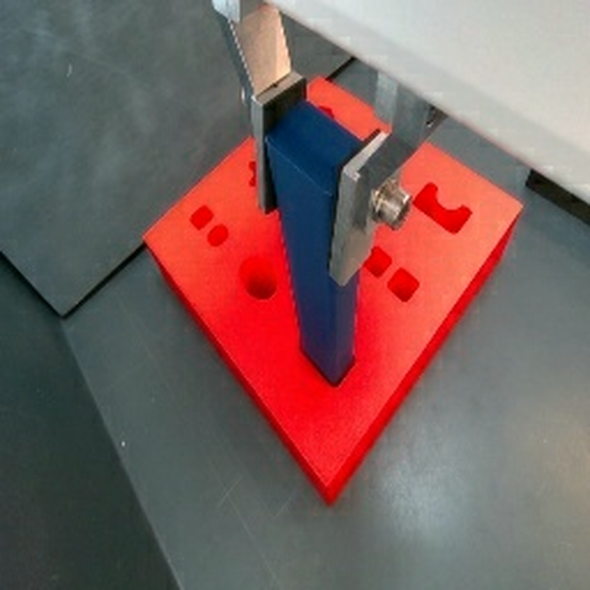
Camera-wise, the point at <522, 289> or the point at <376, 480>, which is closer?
point at <376, 480>

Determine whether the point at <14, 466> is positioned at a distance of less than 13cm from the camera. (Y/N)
N

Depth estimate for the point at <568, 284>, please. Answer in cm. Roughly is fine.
31

